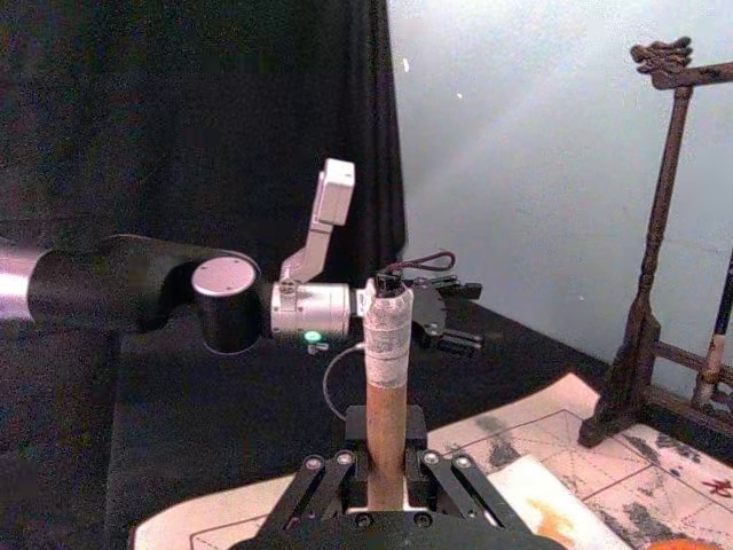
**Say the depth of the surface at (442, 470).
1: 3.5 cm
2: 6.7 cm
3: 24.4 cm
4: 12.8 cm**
4: 12.8 cm

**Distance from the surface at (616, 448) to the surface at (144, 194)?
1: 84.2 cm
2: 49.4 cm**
1: 84.2 cm

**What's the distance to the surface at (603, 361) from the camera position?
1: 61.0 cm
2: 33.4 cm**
1: 61.0 cm

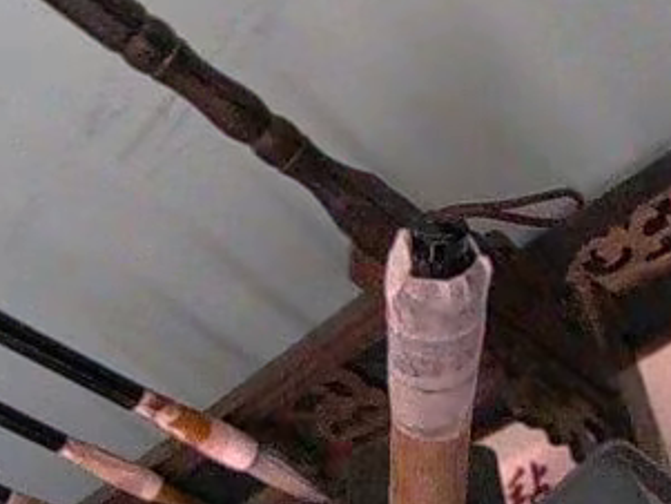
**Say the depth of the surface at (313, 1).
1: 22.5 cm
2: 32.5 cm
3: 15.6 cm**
2: 32.5 cm

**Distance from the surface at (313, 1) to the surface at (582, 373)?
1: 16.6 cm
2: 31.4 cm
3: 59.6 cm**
1: 16.6 cm

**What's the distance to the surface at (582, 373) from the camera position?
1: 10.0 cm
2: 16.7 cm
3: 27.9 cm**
3: 27.9 cm

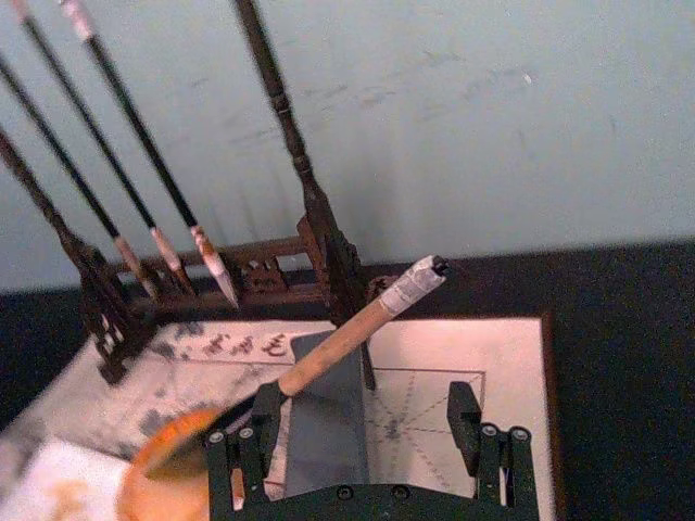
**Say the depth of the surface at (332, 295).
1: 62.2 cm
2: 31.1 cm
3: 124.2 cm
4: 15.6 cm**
2: 31.1 cm

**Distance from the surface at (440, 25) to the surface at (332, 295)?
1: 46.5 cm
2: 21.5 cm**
2: 21.5 cm

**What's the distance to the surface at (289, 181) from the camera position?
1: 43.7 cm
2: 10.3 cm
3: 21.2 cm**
1: 43.7 cm

